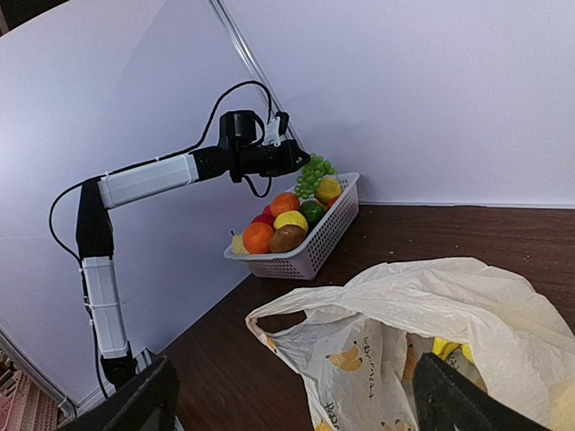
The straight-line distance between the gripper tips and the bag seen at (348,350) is 24.3 cm.
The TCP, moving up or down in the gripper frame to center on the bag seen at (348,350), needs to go 17.4 cm down.
